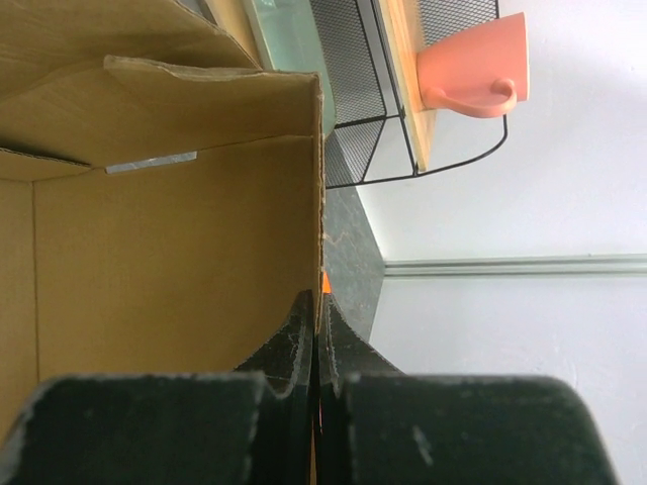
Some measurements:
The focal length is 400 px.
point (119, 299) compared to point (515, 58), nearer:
point (119, 299)
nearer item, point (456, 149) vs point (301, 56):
point (301, 56)
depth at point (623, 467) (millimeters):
501
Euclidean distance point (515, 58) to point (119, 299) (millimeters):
380
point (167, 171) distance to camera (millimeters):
194
